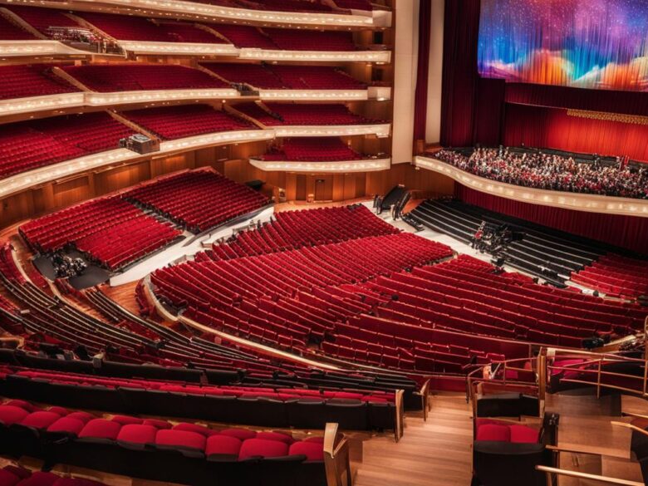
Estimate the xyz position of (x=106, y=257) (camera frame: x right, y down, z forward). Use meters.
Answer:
(-4.59, 0.30, 12.03)

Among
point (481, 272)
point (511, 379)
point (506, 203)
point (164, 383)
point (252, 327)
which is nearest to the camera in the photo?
point (164, 383)

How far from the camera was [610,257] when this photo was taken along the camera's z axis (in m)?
12.7

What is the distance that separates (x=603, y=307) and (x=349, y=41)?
14147mm

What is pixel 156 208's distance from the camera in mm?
14845

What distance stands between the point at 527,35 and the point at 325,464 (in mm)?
15328

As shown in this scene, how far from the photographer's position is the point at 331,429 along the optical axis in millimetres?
2963

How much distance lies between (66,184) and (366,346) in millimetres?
10134

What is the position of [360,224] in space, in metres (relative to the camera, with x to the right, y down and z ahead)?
(1.00, -0.49, 15.49)

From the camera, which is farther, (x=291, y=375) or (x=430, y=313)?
(x=430, y=313)

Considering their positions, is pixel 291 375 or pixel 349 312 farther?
pixel 349 312

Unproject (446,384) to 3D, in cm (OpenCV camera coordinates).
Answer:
(130, 150, 609)

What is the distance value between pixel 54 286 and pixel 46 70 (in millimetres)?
7179

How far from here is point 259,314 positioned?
8991mm

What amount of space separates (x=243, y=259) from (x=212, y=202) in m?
4.62

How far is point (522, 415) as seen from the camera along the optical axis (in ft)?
13.1

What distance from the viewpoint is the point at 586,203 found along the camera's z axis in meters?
12.7

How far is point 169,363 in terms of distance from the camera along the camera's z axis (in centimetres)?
587

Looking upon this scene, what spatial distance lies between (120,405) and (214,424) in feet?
2.39

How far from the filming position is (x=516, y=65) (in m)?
16.2

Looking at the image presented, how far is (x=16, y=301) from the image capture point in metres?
8.82

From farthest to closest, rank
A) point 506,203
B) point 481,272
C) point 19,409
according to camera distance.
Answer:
point 506,203 → point 481,272 → point 19,409

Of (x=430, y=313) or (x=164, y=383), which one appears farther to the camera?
(x=430, y=313)
